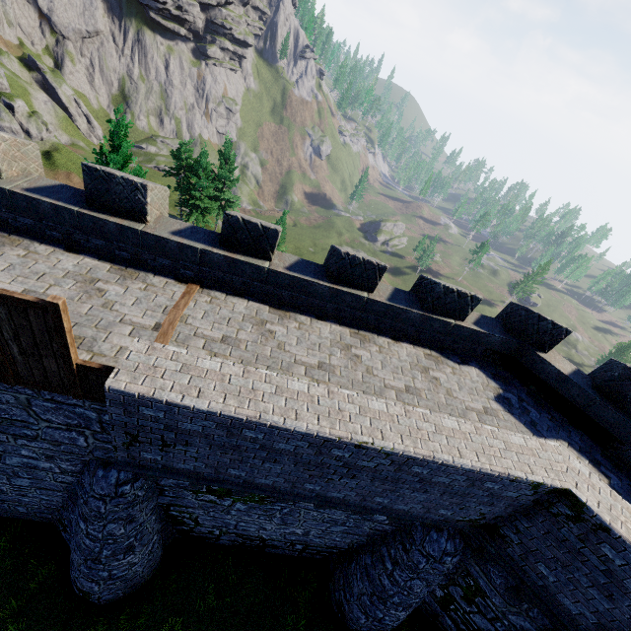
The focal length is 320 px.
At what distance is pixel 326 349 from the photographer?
7.89 meters

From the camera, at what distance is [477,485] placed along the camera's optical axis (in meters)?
5.91

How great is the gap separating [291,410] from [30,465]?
6852mm

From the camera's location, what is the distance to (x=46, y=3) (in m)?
54.3

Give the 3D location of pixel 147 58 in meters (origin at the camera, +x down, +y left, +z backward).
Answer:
(-52.71, 34.50, -64.75)

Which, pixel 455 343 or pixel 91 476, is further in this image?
pixel 455 343

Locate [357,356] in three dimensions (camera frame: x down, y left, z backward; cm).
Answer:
(105, -108, -812)

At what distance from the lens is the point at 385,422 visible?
555 centimetres

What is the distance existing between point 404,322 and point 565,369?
15.9ft

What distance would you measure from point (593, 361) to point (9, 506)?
103822 mm

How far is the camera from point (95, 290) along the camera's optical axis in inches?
270

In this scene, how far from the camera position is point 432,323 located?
350 inches

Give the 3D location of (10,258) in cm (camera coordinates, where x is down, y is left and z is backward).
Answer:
(-120, 646, -668)

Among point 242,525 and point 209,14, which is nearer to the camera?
point 242,525

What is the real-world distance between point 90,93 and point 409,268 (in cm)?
7638

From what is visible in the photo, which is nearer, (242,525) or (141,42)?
(242,525)

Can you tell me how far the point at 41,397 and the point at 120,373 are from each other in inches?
86.2

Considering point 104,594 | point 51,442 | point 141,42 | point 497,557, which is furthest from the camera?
point 141,42

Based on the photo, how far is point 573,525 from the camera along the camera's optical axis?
19.6ft

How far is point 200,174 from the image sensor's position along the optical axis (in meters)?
37.7

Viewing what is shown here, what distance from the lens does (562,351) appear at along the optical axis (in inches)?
3078

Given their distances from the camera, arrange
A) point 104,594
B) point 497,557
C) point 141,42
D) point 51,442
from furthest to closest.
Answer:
point 141,42 → point 104,594 → point 497,557 → point 51,442

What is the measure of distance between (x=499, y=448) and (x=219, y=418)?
5191 millimetres
